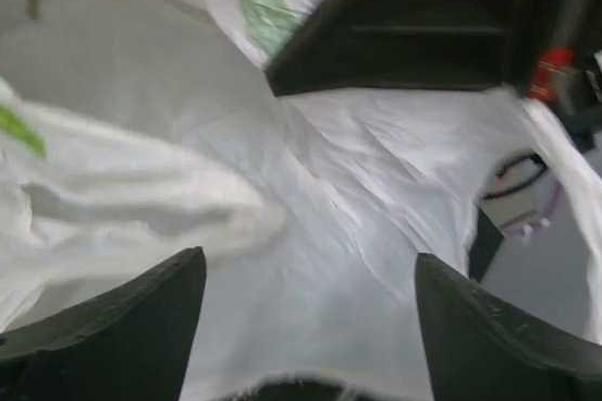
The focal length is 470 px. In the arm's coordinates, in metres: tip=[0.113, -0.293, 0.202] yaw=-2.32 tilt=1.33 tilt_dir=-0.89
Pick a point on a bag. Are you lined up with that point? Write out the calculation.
Bag: at (13, 208)
Where the gripper would land if lowered vertically: (172, 331)
Offset right in the image: about -0.101 m
Offset up in the image: about 0.060 m
Image right, in the arm's axes = (cos(yaw), sin(yaw)) = (cos(-2.32), sin(-2.32)) = (-0.681, -0.732)
Image up, in the arm's axes = (-sin(yaw), cos(yaw)) = (0.732, -0.681)
Move = offset right * image right + offset up * image up = -0.101 * (-0.681, -0.732) + 0.060 * (0.732, -0.681) = (0.113, 0.033) m
Target = tip + move = (0.113, -0.293) + (0.113, 0.033) = (0.226, -0.260) m
Distance to move = sqrt(0.113^2 + 0.033^2) = 0.118 m
Lined up (within 0.02 m)? 0.118 >= 0.02, so no
